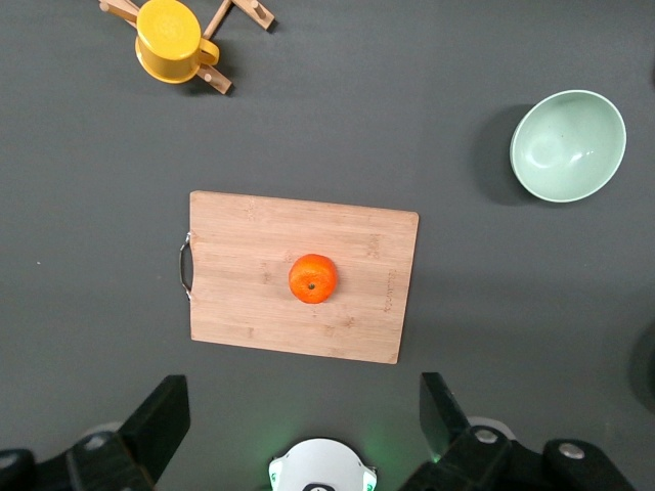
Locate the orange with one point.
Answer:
(311, 279)

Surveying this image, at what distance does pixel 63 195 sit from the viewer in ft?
1.973

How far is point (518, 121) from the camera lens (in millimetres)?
531

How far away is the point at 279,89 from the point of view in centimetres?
54.2

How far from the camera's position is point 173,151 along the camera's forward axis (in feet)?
1.881

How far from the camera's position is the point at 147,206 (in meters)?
0.596

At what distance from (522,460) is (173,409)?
11.0 centimetres

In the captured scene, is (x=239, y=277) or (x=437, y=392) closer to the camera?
(x=437, y=392)

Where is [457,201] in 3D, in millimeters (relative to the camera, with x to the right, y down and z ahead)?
(181, -69, 562)

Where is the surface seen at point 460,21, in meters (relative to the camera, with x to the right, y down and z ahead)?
(0.167, -0.293, 0.506)

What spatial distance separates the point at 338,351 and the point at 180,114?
0.422 m

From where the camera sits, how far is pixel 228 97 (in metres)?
0.549

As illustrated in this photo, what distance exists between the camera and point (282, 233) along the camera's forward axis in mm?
580

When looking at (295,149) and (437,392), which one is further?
(295,149)

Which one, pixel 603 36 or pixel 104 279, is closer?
pixel 603 36

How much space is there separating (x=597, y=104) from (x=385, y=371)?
47.1cm

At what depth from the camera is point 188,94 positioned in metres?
0.552

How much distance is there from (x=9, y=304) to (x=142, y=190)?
1.038 ft
